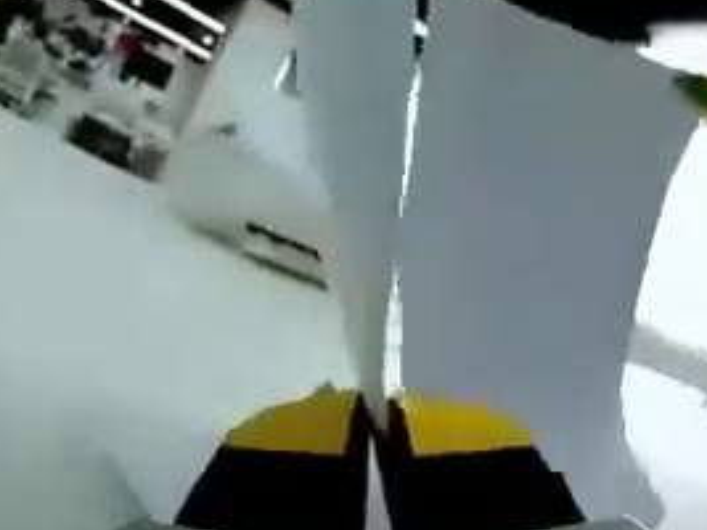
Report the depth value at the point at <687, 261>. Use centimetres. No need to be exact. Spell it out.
Two hundred forty-five centimetres
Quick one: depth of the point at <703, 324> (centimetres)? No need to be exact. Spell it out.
Two hundred twenty-eight centimetres
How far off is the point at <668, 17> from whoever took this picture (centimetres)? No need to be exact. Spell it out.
Two hundred ninety-four centimetres
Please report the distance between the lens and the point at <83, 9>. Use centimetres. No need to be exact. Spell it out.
Five hundred sixteen centimetres
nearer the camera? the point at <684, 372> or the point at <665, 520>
The point at <665, 520>
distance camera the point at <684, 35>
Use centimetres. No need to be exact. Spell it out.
Two hundred seventy-eight centimetres
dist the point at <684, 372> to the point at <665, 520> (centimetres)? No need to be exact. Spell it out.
Two hundred thirty-five centimetres
